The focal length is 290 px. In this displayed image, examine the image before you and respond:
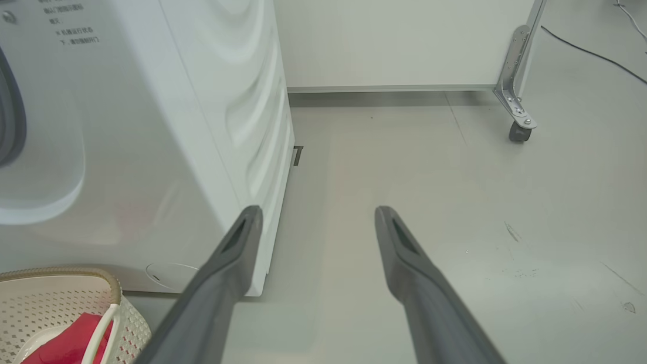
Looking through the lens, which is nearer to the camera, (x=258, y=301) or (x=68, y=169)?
(x=68, y=169)

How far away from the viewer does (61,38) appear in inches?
7.13

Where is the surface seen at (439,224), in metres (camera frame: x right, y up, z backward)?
(0.225, -0.083, -0.573)

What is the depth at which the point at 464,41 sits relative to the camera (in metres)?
0.740

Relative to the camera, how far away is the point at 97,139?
0.769 feet

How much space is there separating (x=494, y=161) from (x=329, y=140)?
404 millimetres

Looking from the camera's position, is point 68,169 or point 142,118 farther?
point 68,169

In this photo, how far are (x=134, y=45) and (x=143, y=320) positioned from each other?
37.5 cm

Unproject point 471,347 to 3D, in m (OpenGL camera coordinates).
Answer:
(0.032, -0.036, -0.060)

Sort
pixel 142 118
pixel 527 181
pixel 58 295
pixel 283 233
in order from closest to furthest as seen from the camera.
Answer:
pixel 142 118
pixel 58 295
pixel 283 233
pixel 527 181

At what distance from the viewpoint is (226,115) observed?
1.095 ft

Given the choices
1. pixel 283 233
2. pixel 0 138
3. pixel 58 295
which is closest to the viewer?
pixel 0 138

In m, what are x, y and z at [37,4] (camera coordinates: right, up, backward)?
(-0.177, 0.111, -0.167)

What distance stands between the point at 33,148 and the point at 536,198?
0.815m

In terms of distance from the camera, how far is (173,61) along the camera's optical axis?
233mm

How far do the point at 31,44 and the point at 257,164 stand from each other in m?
0.282

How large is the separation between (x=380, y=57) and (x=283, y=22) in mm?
255

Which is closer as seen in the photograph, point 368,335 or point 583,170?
point 368,335

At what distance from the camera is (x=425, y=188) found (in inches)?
25.39

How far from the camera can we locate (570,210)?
585 millimetres

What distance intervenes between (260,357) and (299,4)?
0.730 m

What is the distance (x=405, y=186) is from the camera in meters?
0.653

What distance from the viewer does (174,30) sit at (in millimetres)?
234
